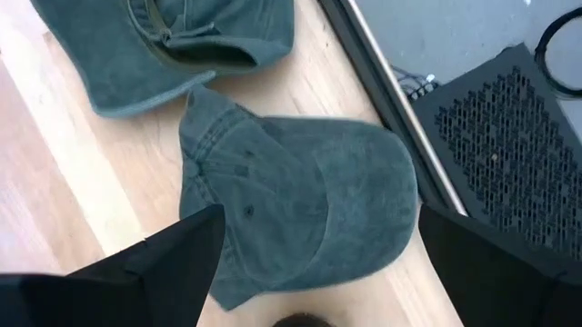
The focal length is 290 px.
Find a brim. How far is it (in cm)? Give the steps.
Pixel: (360, 154)
Edges: (340, 121), (344, 281)
Apparent size = sqrt((344 - 340)^2 + (281 - 121)^2) = 160 px
Real size ≈ 13.9 cm
Depth = focal length * real size / apparent size = 290 * 13.9 / 160 = 25.2 cm
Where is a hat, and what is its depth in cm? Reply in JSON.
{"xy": [310, 180], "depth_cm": 22.1}
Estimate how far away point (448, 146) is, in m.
0.526
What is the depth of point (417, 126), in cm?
25.8
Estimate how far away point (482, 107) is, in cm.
52.3
